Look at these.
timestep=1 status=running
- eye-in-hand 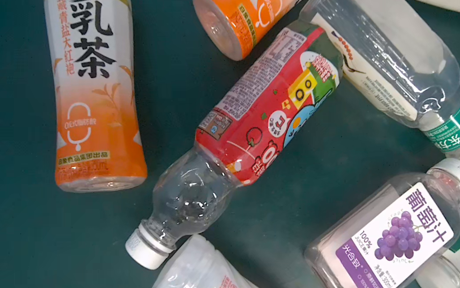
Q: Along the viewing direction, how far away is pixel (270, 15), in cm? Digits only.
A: 24.2
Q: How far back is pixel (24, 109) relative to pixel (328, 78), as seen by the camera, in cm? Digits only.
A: 4.5
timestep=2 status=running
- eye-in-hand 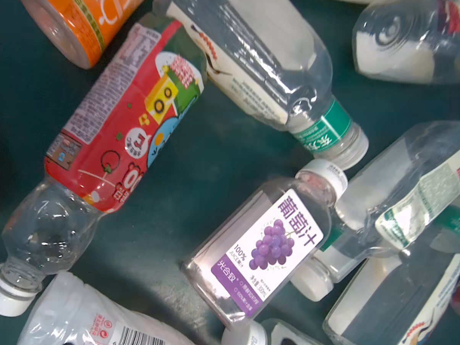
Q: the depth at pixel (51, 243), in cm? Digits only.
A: 13.7
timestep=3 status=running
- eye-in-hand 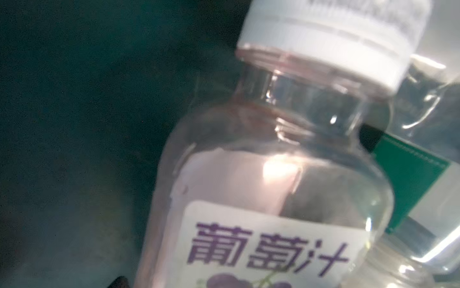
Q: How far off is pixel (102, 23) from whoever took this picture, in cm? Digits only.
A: 6.8
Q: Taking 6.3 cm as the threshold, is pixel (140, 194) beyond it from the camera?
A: Yes.
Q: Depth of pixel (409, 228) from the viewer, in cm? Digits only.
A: 7.8
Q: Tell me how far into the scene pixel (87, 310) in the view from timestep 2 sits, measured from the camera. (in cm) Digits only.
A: 14.3
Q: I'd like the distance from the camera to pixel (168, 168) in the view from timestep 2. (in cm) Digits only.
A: 22.1
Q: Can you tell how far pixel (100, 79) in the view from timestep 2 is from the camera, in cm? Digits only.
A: 15.7
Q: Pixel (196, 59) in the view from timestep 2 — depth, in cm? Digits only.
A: 17.3
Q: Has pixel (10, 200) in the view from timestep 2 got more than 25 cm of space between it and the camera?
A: No.
